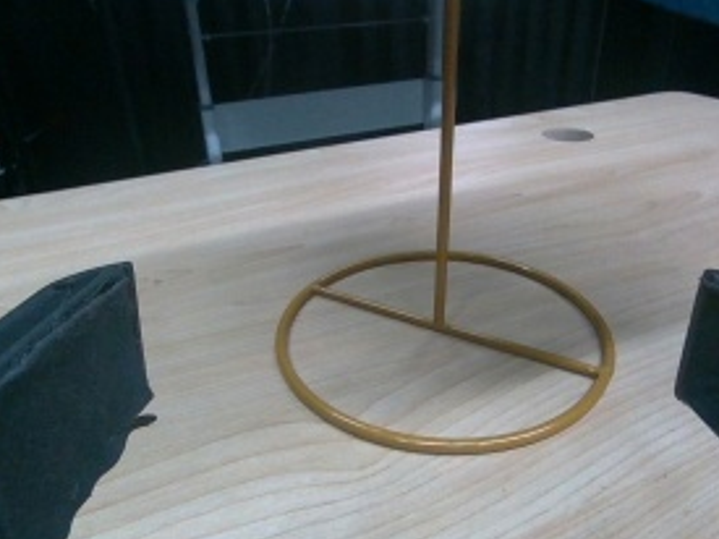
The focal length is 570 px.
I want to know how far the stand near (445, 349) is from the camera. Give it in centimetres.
approximately 26.9 cm

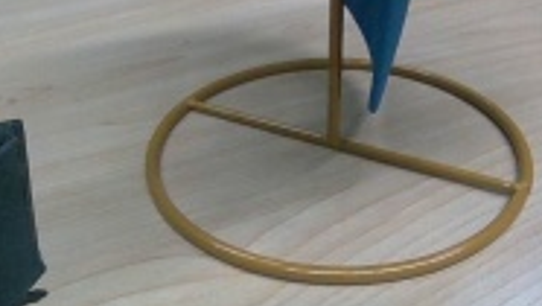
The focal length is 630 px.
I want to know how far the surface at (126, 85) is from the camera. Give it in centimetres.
approximately 33.0 cm

